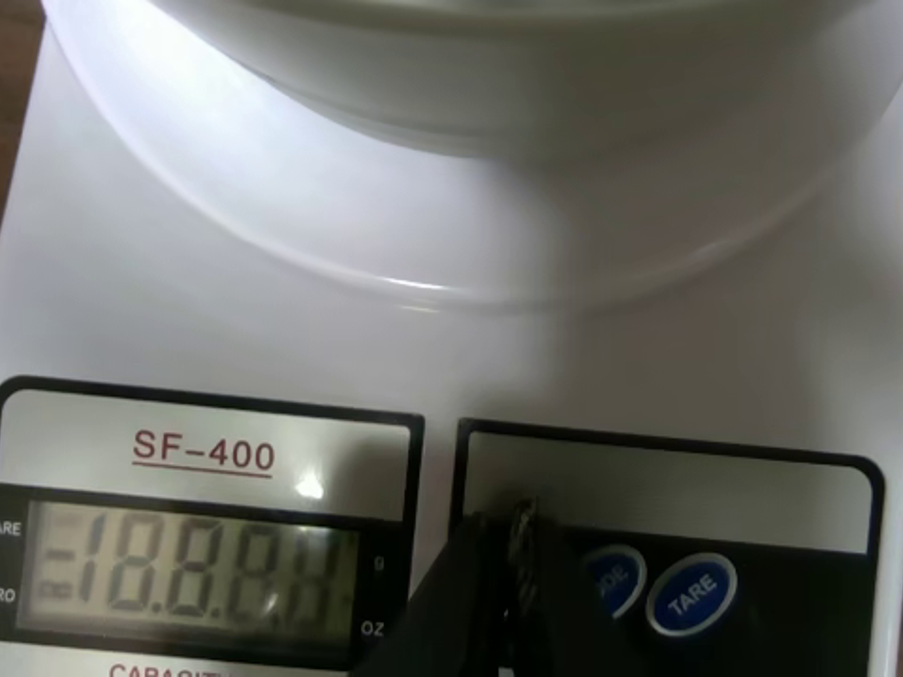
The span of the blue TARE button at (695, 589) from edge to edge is 1.1 centimetres.
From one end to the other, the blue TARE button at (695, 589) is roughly 1.6 centimetres.
